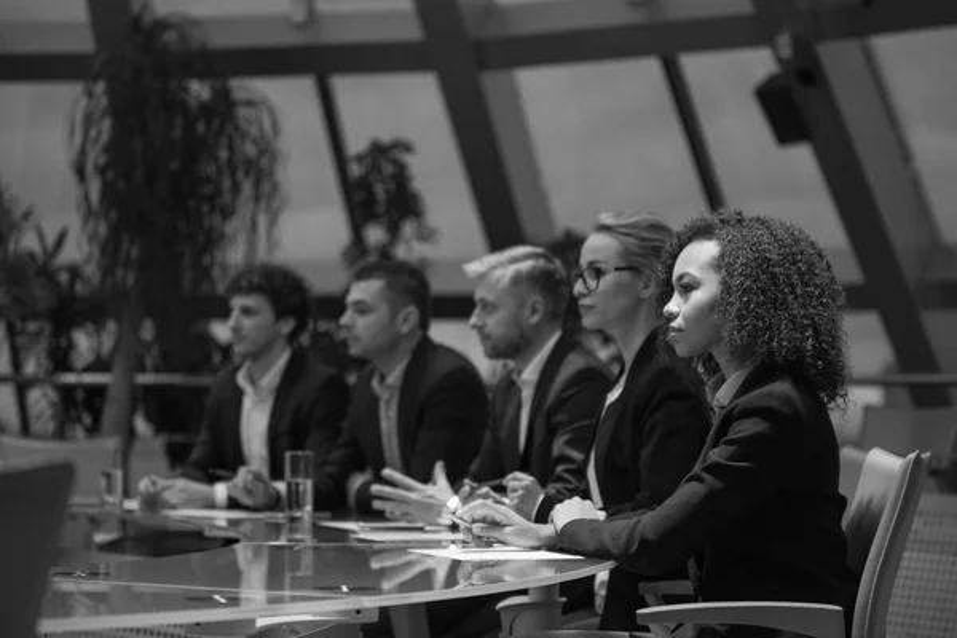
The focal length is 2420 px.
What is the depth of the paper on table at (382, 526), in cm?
528.6
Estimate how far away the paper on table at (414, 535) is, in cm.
484.9
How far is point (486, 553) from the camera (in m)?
4.274
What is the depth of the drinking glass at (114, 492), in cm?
613.1
